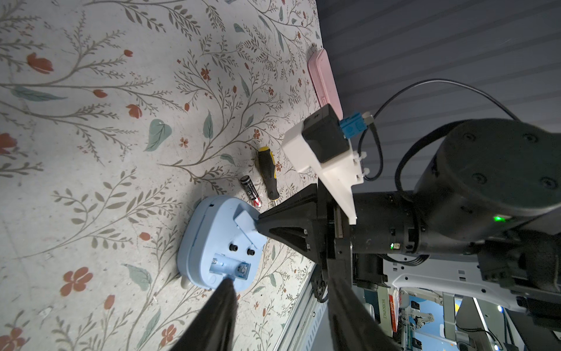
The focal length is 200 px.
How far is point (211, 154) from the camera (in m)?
0.24
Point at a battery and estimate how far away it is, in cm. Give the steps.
Location: (246, 182)
Edge pixels: (243, 176), (258, 207)
Size in the image = sqrt((258 - 243)^2 + (207 - 176)^2) = 34 px
True size ≈ 4.9 cm
Depth = focal length * true size / size in the image = 200 * 4.9 / 34 = 28.8 cm
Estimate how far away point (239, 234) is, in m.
0.22
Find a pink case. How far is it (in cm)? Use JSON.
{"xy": [318, 63], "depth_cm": 46.8}
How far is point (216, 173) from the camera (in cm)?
24.1
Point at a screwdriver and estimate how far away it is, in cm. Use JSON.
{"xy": [266, 158], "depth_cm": 29.1}
